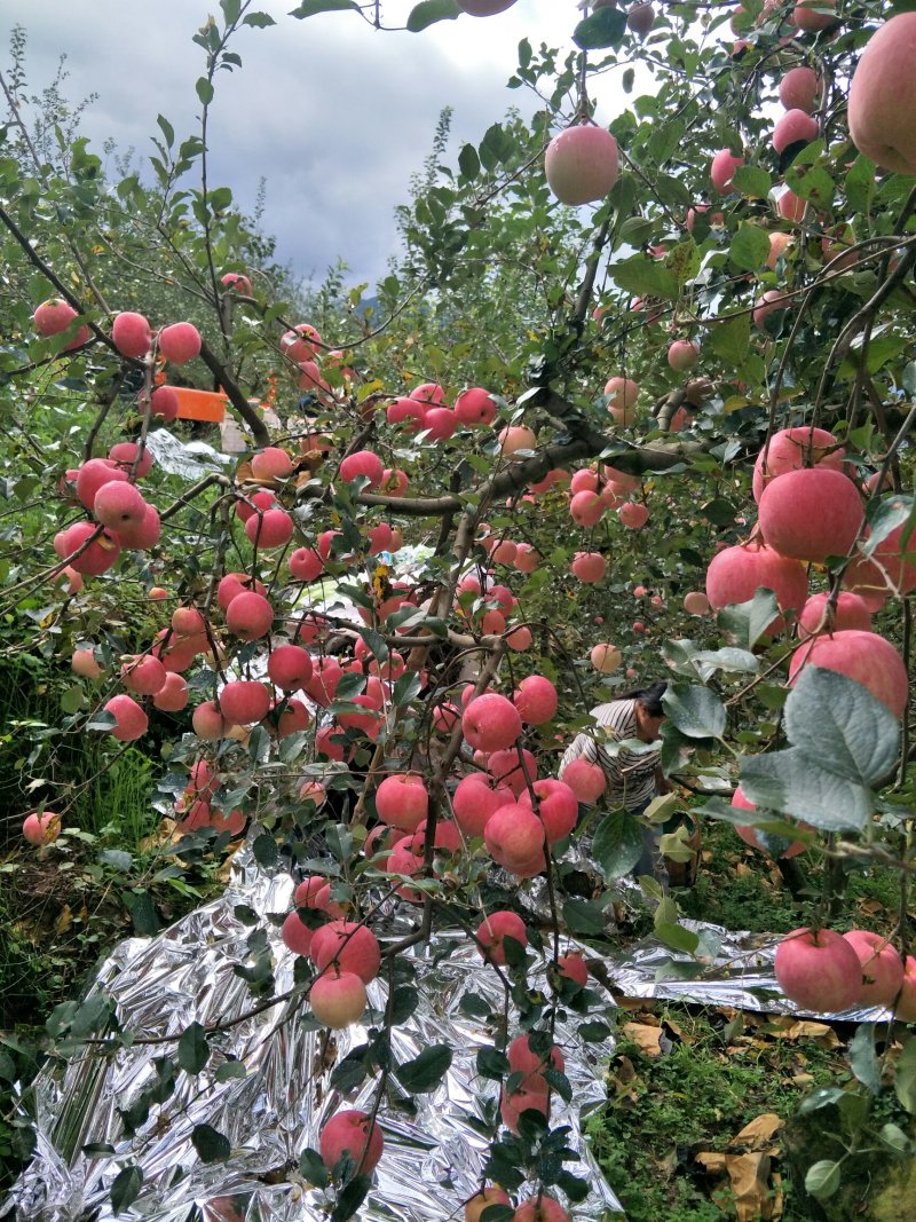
### Find the distance between the green leaf at (806, 790) and the camera. Give it in inches. A rough figure will do.
about 23 inches

### Now determine: the ripe red apple at (811, 513) or point (843, 796), which is farther from the camera?
the ripe red apple at (811, 513)

### Depth reading at the red apple at (582, 164), in inches? A rough figure will do.
about 39 inches

### What distance is point (819, 530) from the camera at, in inches? A rough figure will do.
about 30 inches

